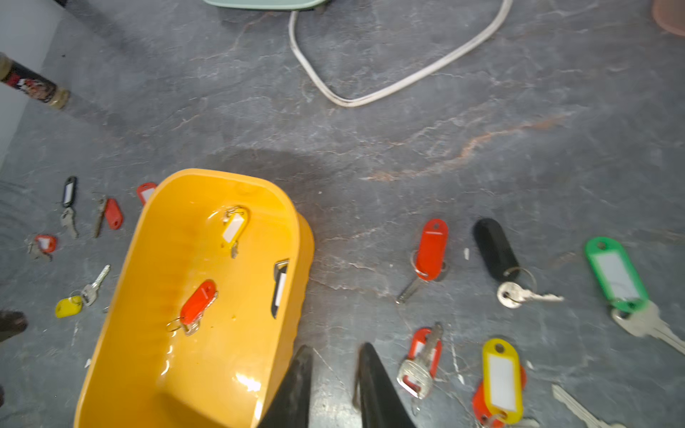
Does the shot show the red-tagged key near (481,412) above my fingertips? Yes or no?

No.

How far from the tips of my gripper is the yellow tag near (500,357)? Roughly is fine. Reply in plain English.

That's about 0.15 m.

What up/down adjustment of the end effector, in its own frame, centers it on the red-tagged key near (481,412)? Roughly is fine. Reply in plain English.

The gripper's vertical error to the red-tagged key near (481,412), expressed in its own frame, is 0.11 m down.

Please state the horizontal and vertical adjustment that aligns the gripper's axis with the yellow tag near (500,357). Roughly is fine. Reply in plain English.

The alignment correction needed for the yellow tag near (500,357) in gripper coordinates is 0.12 m right and 0.08 m down.

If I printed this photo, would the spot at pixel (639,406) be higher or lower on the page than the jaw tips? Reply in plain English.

In the photo, the spot at pixel (639,406) appears lower than the jaw tips.

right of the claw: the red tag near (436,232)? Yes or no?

yes

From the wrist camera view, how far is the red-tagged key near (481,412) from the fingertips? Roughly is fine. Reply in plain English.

Around 0.16 m, I'd say.

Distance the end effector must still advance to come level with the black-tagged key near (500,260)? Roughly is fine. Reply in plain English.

0.09 m from the fingertips.

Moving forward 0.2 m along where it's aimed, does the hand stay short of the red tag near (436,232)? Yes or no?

no

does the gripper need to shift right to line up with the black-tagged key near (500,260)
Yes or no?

yes

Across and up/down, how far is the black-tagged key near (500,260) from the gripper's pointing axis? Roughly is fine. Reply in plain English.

Move the gripper 0.13 m right and 0.03 m down.

